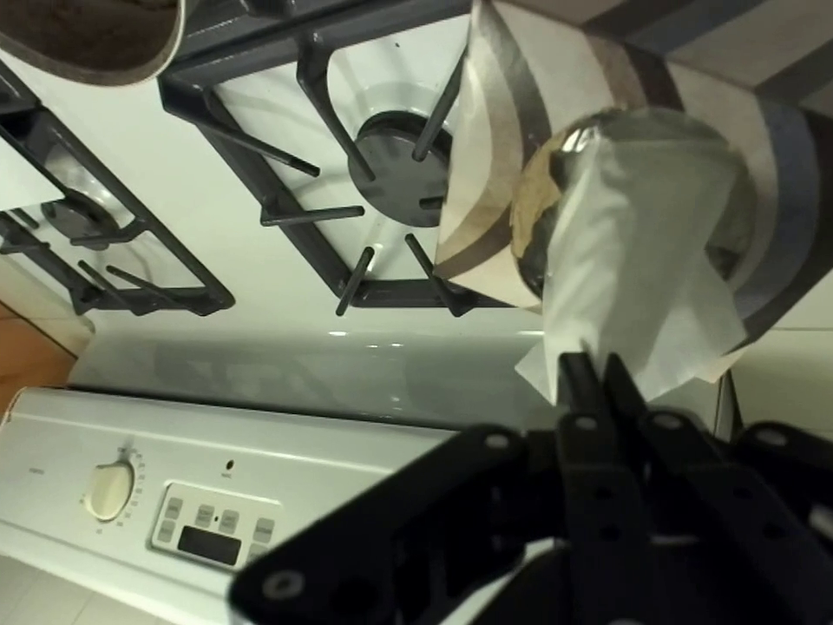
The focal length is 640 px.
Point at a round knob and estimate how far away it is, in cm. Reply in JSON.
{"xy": [112, 476], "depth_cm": 56.1}
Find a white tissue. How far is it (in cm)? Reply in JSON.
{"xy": [636, 293], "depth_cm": 16.0}
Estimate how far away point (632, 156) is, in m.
0.164
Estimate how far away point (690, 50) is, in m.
0.152
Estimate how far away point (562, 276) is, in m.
0.171
